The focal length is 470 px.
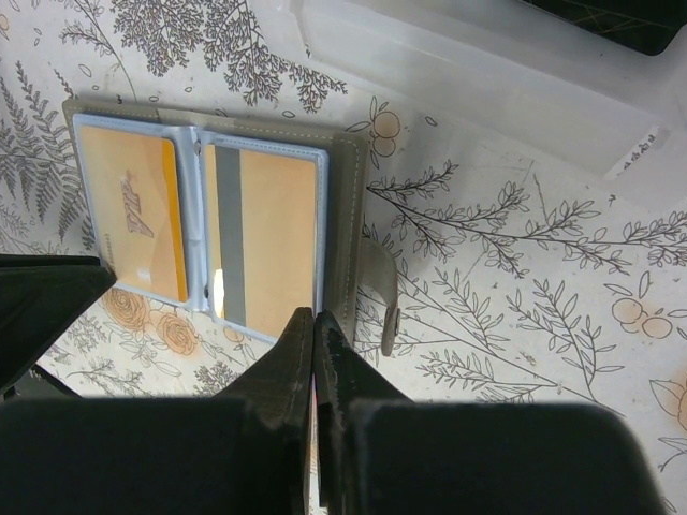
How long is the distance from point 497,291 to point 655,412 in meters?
0.070

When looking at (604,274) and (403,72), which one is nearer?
(403,72)

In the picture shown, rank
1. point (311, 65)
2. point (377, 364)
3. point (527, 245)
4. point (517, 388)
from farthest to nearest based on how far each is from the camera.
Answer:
point (377, 364)
point (517, 388)
point (527, 245)
point (311, 65)

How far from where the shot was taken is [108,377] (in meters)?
0.307

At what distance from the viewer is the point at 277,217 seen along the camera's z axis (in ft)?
0.613

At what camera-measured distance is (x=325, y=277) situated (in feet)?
0.639

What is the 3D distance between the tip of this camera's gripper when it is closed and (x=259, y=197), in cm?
6.3

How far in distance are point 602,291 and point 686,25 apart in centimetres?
8.1

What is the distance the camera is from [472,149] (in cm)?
16.3

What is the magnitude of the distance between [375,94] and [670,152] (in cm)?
9.6

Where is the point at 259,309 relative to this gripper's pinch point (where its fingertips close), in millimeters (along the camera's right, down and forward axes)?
(-30, 4, 63)

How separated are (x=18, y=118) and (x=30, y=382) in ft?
0.724

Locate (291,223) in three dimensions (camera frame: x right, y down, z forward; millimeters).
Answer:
(-21, -13, 185)

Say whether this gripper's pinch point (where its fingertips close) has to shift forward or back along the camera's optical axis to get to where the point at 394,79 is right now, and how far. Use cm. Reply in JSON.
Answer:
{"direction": "back", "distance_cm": 1.9}

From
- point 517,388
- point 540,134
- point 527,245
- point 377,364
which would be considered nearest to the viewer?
point 540,134

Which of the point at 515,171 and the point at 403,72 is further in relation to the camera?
the point at 515,171

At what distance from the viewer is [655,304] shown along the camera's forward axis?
0.520ft

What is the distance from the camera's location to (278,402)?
0.075 meters

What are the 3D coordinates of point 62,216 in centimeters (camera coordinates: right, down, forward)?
(-16.6, -2.5, 26.4)

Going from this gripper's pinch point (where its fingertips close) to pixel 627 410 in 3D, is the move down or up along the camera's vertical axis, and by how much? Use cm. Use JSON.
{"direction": "down", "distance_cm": 3.7}

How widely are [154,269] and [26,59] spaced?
0.129 metres

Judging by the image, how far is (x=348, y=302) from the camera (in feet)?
0.666

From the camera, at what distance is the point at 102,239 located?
235 millimetres

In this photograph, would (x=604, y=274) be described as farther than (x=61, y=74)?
No

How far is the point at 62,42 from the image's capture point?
0.217m

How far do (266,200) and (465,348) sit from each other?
10.1cm

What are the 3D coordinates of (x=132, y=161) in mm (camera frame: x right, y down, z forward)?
(-96, -44, 205)
